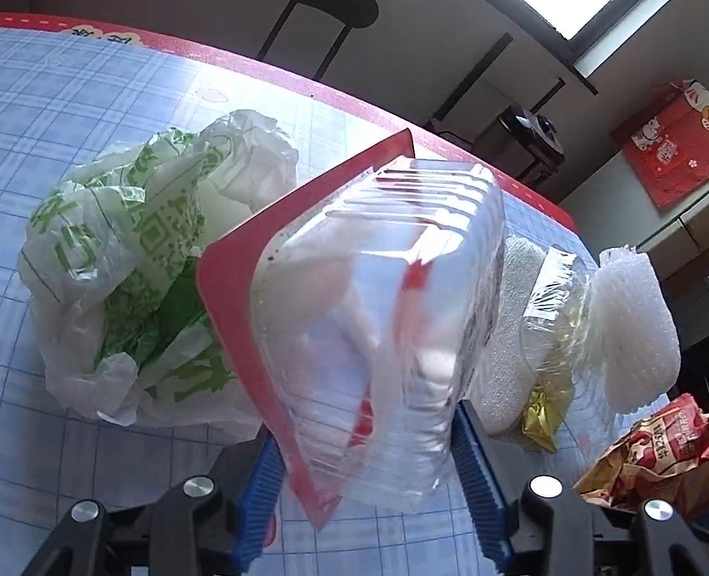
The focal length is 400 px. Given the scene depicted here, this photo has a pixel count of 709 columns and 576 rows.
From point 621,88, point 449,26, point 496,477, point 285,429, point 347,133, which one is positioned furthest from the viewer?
point 621,88

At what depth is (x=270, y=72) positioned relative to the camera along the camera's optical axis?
37.1cm

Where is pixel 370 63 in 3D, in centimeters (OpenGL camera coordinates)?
(4.6, 73.1, -114.9)

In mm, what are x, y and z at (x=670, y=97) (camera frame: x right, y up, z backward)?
(1362, 876, -1179)

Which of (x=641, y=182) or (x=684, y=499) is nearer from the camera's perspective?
(x=684, y=499)

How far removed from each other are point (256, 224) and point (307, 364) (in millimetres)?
34

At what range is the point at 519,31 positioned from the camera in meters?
1.079

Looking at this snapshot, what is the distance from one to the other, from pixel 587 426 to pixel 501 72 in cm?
133.2

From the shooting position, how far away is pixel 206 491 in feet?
0.232

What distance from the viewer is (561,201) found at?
1.877 m

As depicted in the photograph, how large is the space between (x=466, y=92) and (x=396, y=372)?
4.804 ft

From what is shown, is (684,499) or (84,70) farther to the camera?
(84,70)

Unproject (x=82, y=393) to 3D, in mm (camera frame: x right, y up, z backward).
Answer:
(-95, -35, -111)

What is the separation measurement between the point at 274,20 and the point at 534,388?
3.765 feet

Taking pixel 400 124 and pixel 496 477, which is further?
pixel 400 124

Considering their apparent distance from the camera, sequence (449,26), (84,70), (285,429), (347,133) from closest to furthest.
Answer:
(285,429)
(84,70)
(347,133)
(449,26)

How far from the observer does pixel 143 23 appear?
0.820 m

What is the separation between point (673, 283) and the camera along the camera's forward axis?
160.0cm

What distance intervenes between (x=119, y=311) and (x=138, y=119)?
0.645 feet

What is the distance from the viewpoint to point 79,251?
0.337 ft

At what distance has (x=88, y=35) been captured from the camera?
271mm

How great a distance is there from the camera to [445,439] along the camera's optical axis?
0.103 m

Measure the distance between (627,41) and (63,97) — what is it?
5.884 ft
